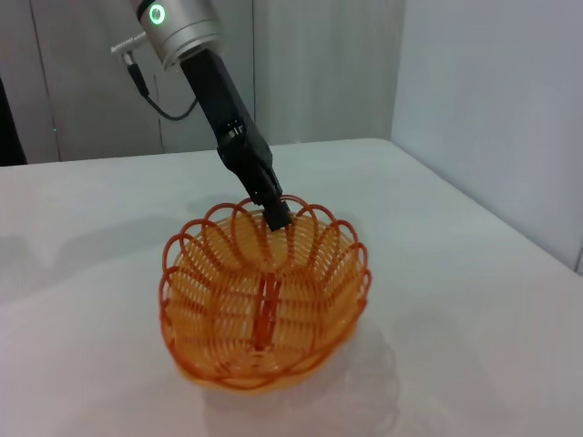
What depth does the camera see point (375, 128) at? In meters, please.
about 1.032 meters
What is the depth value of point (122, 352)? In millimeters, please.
about 432 millimeters
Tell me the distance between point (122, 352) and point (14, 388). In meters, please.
about 0.076 meters
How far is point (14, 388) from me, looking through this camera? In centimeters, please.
about 39.3 centimeters
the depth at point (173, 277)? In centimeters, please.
about 42.1 centimeters
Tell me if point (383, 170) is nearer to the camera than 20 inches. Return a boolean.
false
